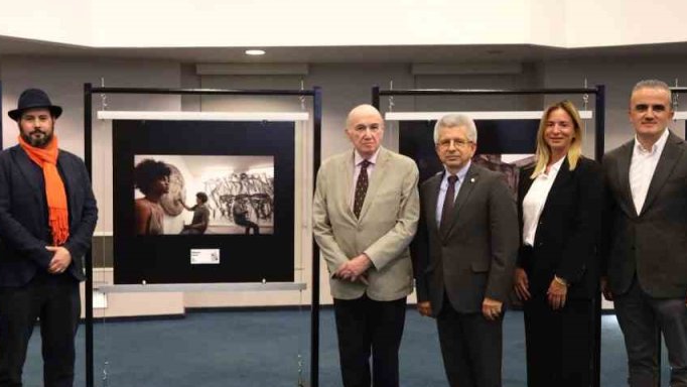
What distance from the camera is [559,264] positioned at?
4.12 meters

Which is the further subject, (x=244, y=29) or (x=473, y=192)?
(x=244, y=29)

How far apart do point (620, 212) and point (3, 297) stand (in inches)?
121

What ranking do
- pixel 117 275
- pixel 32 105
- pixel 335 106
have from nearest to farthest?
pixel 32 105 < pixel 117 275 < pixel 335 106

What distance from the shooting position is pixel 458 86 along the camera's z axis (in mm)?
9625

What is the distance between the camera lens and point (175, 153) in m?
4.92

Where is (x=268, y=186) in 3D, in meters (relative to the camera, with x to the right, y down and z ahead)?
(-0.46, -0.04, 5.07)

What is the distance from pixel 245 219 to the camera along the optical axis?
505 cm

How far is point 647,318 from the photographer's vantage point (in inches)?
169

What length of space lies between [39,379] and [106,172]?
2827mm

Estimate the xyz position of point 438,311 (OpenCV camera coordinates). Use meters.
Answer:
(0.48, 0.60, 4.27)

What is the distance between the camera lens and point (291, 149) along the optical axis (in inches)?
200

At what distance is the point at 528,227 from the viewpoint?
4252 mm

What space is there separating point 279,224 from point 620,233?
1947mm

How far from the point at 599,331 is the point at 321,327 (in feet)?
11.1

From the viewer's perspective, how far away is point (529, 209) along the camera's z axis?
4.24 metres

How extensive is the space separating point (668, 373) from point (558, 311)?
2.77m

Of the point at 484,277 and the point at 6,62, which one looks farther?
the point at 6,62

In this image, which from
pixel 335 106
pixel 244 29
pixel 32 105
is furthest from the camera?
pixel 335 106

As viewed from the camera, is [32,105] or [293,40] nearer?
[32,105]

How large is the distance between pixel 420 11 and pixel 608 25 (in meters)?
1.87

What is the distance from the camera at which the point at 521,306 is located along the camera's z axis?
432 cm

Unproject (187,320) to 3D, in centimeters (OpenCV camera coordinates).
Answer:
(-158, 130, 836)
